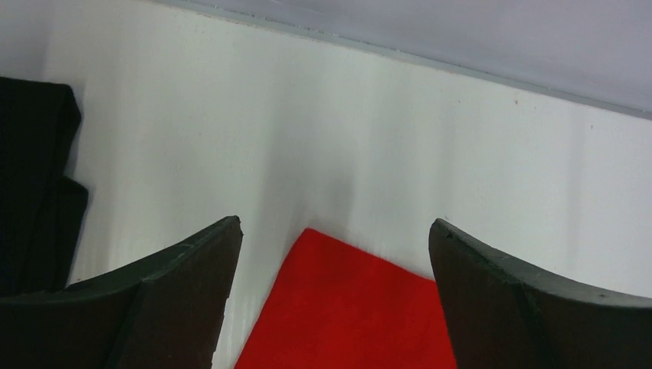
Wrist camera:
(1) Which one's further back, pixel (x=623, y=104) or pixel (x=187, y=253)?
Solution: pixel (x=623, y=104)
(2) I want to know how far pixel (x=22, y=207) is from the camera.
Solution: approx. 14.9 centimetres
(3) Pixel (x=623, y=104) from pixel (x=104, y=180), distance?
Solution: approx. 35.7 centimetres
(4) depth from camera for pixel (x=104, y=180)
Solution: approx. 17.1 centimetres
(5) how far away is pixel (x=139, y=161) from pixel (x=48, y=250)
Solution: approx. 5.8 centimetres
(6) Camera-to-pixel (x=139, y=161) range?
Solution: approx. 17.5 centimetres
